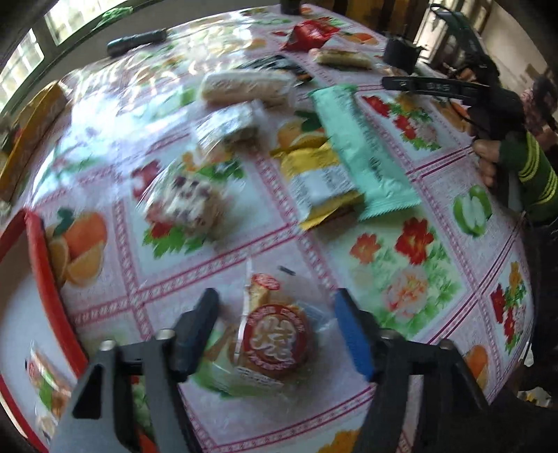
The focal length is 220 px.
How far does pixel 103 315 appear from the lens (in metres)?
0.11

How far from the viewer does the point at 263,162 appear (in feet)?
0.51

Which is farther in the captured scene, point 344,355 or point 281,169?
point 281,169

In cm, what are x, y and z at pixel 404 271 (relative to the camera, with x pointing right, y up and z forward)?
(8.9, -2.5, 13.1)

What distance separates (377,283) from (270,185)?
100mm

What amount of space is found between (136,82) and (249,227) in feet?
0.94

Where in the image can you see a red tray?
(45, 265)

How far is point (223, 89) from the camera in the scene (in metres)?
0.15

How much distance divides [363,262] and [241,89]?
17.0cm

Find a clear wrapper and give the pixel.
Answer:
(276, 342)

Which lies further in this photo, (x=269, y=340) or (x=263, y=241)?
(x=263, y=241)

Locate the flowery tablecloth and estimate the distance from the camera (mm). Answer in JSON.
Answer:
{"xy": [401, 279], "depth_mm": 129}

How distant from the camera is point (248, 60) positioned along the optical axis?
8.19 inches

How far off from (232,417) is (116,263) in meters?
0.13

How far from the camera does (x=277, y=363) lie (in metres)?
0.10

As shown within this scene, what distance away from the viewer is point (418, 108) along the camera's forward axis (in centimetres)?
18.9

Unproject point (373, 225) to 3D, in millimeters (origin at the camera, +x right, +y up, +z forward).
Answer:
(68, 7, 140)

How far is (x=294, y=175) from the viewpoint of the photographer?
137 mm

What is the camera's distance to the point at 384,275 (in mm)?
130

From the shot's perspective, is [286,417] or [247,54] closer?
[286,417]
